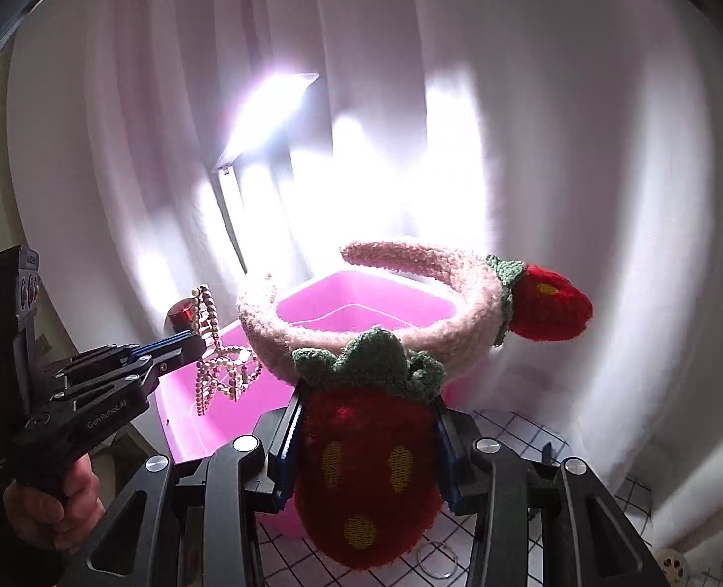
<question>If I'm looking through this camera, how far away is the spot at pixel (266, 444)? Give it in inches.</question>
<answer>3.0 inches</answer>
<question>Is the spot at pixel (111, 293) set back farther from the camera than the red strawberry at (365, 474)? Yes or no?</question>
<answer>Yes</answer>
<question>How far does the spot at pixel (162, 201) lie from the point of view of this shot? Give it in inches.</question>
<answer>19.3 inches</answer>
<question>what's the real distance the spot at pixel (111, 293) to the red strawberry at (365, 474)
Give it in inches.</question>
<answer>24.9 inches</answer>
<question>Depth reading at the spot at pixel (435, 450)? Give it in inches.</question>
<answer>3.2 inches</answer>
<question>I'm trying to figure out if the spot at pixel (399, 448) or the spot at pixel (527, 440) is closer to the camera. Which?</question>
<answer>The spot at pixel (399, 448)</answer>
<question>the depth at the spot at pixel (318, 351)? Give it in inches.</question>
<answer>3.8 inches</answer>
